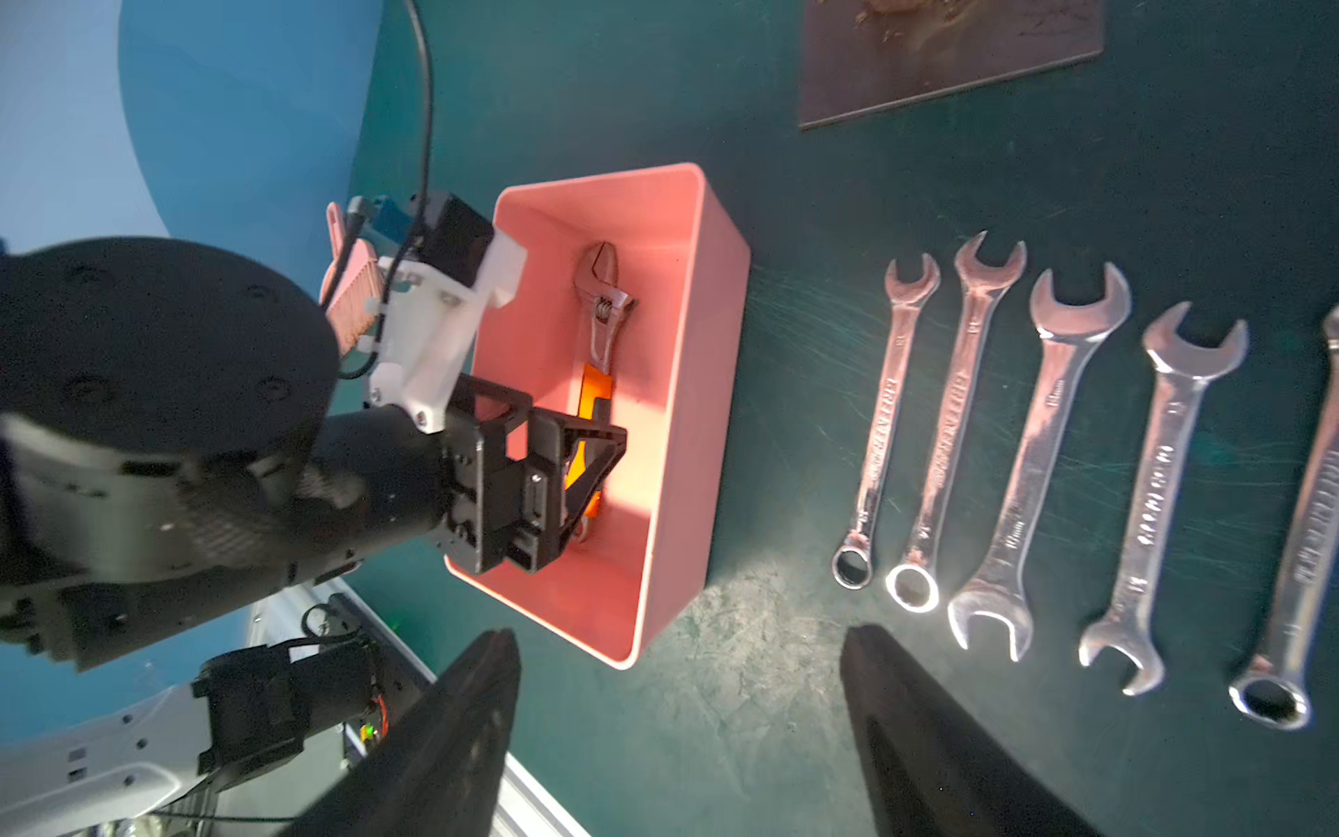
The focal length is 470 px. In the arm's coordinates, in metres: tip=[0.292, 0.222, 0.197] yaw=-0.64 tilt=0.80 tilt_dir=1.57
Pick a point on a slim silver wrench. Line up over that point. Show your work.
Slim silver wrench: at (853, 562)
Going straight down, the gripper lands at: (856, 560)
Gap right in the picture ≈ -0.002 m
Gap up in the picture ≈ -0.001 m
Picture right, in the arm's axes = (cos(yaw), sin(yaw)) = (cos(-0.64), sin(-0.64)) = (0.802, -0.597)
Picture up, in the arm's axes = (-sin(yaw), cos(yaw)) = (0.597, 0.802)
Move = gap right × picture right + gap up × picture up = -0.002 × (0.802, -0.597) + (-0.001) × (0.597, 0.802) = (-0.002, 0.000) m
New position = tip + move = (0.292, 0.222) + (-0.002, 0.000) = (0.290, 0.222) m
Distance to move = √((-0.002)² + 0.000²) = 0.002 m
Lined up already (within 0.02 m)? 0.002 < 0.02, so yes
